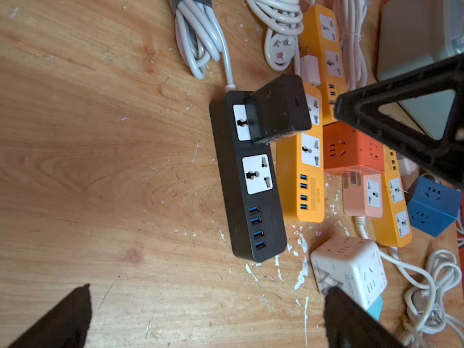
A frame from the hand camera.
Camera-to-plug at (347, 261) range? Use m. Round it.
Roughly 0.27 meters.

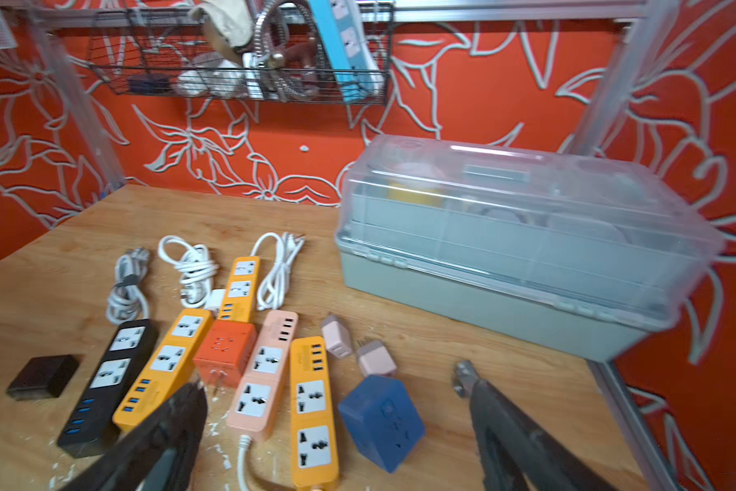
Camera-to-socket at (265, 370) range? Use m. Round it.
Roughly 0.36 meters.

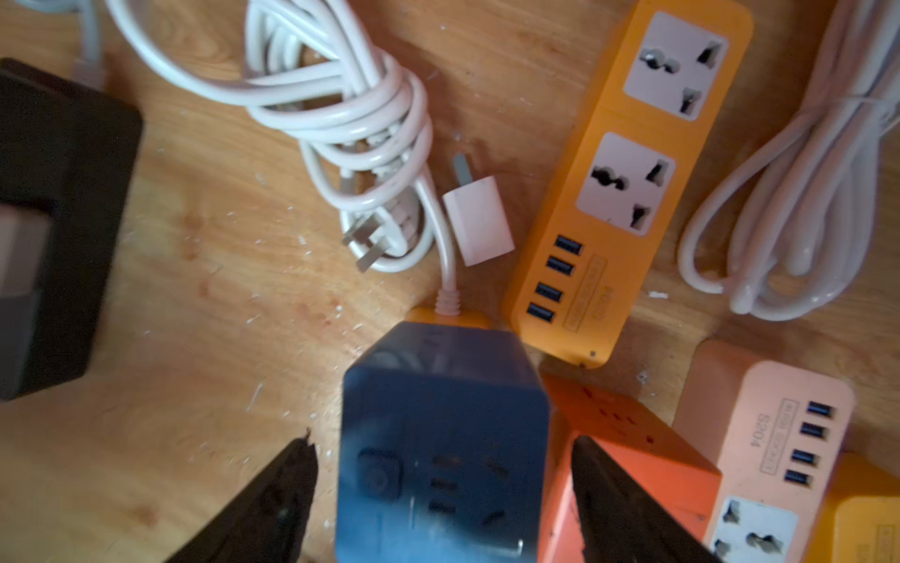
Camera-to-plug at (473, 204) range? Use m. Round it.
Roughly 0.15 meters.

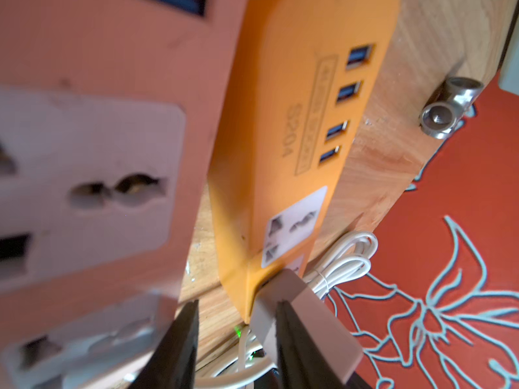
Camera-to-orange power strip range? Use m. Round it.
Roughly 0.07 meters.

